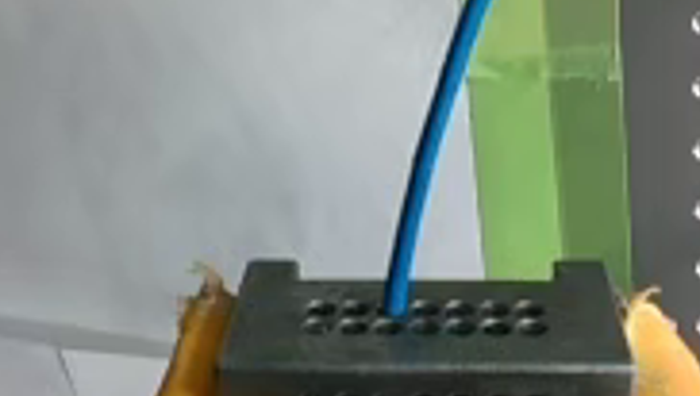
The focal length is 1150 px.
the spot at column 498, row 251 z distance from camera (millimeters): 394
the spot at column 67, row 67 observed depth (millimeters): 432
measured depth of the spot at column 94, row 63 (millimeters): 427
